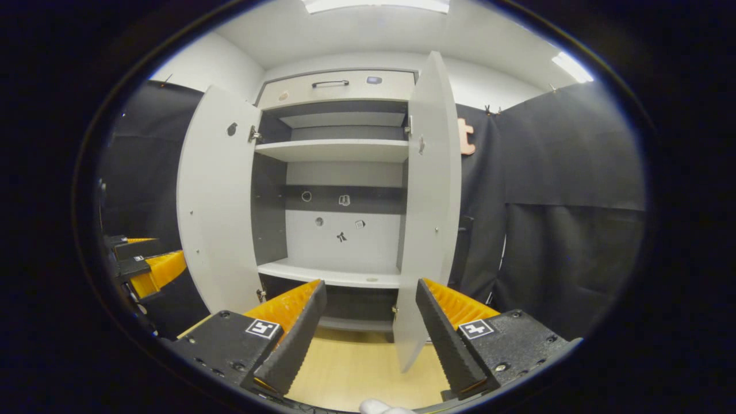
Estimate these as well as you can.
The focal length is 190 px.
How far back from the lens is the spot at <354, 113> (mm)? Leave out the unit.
567
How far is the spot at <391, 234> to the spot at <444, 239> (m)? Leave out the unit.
0.62
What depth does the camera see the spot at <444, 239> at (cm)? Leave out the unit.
22
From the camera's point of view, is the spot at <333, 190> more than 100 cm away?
no
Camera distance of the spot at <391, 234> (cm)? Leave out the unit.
84
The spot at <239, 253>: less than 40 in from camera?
yes
